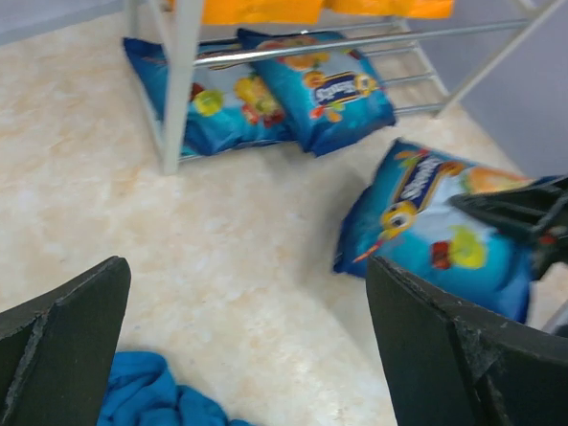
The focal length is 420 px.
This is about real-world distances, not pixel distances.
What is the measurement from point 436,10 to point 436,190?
18.2 centimetres

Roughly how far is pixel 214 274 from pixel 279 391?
5.74 inches

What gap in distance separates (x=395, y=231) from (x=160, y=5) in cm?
30.4

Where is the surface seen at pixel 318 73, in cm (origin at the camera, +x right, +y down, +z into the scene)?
(4.2, -17.5, 52.3)

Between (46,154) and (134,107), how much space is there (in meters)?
0.126

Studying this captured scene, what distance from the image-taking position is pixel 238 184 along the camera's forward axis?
0.531 m

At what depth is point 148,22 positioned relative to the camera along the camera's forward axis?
592 mm

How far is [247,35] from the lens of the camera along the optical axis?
53.1cm

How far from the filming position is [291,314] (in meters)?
0.485

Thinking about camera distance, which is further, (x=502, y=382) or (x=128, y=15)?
(x=128, y=15)

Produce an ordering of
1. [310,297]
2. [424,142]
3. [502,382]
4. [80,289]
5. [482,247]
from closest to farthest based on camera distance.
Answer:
[502,382] → [80,289] → [482,247] → [310,297] → [424,142]

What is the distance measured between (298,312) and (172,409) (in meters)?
0.180

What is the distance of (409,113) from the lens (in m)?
0.672

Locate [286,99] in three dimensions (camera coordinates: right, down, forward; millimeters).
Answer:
(2, -140, 510)

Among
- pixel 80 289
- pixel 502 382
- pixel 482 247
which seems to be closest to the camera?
pixel 502 382

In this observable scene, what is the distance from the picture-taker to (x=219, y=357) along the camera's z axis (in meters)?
0.441

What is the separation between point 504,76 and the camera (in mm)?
718

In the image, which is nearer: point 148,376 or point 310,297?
point 148,376

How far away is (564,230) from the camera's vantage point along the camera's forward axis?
0.371m

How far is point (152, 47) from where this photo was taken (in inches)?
20.16

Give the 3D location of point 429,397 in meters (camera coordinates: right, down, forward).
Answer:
(0.034, 0.044, 0.101)

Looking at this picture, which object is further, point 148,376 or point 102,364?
point 148,376

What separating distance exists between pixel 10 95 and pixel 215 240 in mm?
315
